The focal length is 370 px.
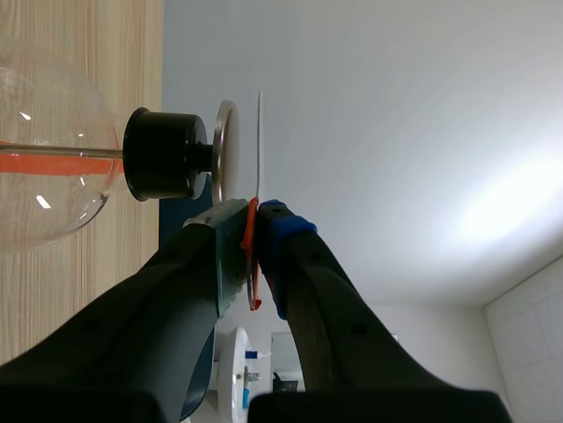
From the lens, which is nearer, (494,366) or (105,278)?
(105,278)

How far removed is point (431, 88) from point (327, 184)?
56.4 centimetres

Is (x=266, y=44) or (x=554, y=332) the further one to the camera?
(x=554, y=332)

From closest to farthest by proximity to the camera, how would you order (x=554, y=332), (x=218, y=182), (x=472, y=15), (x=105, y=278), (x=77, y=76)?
(x=218, y=182)
(x=77, y=76)
(x=105, y=278)
(x=472, y=15)
(x=554, y=332)

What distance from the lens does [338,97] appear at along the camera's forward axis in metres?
1.129

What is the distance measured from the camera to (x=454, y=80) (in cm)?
106.2

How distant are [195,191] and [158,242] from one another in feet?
1.389

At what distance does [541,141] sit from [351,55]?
2.584 feet

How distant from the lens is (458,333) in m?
2.598

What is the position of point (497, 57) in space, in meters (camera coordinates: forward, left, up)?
(0.991, -0.605, 0.432)

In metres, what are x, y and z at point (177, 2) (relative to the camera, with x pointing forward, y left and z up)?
(0.887, 0.255, 0.515)

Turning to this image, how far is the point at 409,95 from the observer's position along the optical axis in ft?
3.656

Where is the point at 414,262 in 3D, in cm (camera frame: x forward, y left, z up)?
(210.9, -77.1, -29.9)

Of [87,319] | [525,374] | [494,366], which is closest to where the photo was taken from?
[87,319]

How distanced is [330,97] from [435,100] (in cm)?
33.3

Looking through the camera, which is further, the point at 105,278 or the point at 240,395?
the point at 240,395

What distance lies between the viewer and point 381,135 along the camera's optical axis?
126.4 centimetres

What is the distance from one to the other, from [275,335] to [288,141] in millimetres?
1796

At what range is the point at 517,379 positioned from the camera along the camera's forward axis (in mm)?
2272

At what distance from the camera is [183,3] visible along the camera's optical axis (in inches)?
34.93

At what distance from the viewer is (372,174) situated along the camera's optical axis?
4.715 ft

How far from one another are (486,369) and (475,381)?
0.123 metres

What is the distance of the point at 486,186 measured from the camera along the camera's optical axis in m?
1.474
